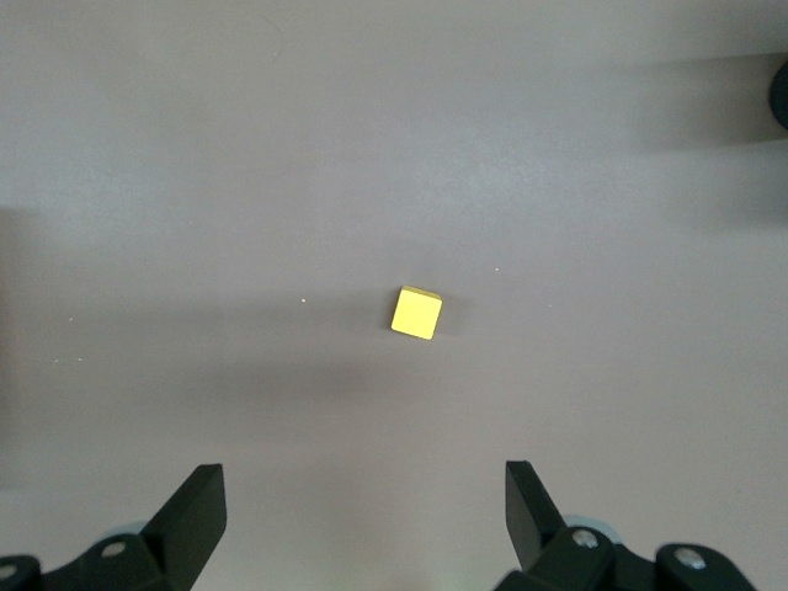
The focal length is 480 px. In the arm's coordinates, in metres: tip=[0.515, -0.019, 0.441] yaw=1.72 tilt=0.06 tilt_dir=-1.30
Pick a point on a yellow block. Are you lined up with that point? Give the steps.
Yellow block: at (415, 313)
Where the gripper would land: (405, 306)
Offset right in the image ≈ 0.012 m
Offset up in the image ≈ -0.008 m
Image right, in the arm's axes = (cos(yaw), sin(yaw)) = (cos(1.72), sin(1.72)) = (-0.149, 0.989)
Image up, in the arm's axes = (-sin(yaw), cos(yaw)) = (-0.989, -0.149)
Move = offset right * image right + offset up * image up = 0.012 * (-0.149, 0.989) + (-0.008) * (-0.989, -0.149) = (0.006, 0.013) m
New position = tip + move = (0.515, -0.019) + (0.006, 0.013) = (0.521, -0.006) m
Length of the move = sqrt(0.006^2 + 0.013^2) = 0.014 m
Lined up (within 0.02 m)? 0.014 < 0.02, so yes
